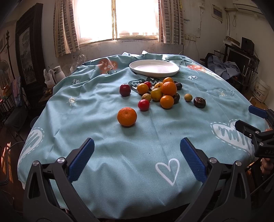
So how far away from us is the white jug near column 58, row 73 in this picture in cm? Return JSON. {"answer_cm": 79.9}
What's the as-the-crow-flies distance from the empty white plate near column 154, row 67 to the white jug near column 58, row 73 in cm? Return JSON. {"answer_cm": 93.2}
How far is the spot at pixel column 65, row 181 from me, looking through this camera in cm? Return JSON. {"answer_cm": 4.0}
Quick one: depth of the lone orange near column 127, row 116 in cm? Return JSON. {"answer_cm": 22.7}
